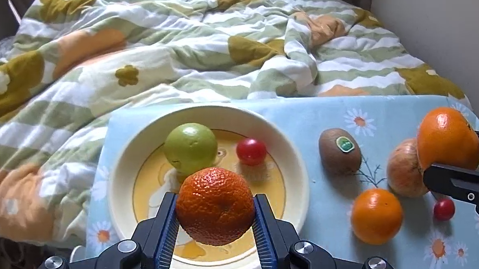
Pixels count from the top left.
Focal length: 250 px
Is this statement false or true: the kiwi is not to the right of the large orange located at (214, 207)? Answer: False.
Assuming they are the same real size, which would fill more of this camera's frame, the kiwi or the large orange located at (214, 207)? Answer: The large orange.
Suppose a robot must pull the kiwi, not push it, so it lines up with the image centre. Which side of the kiwi should the gripper hold, left or right? Answer: Left.
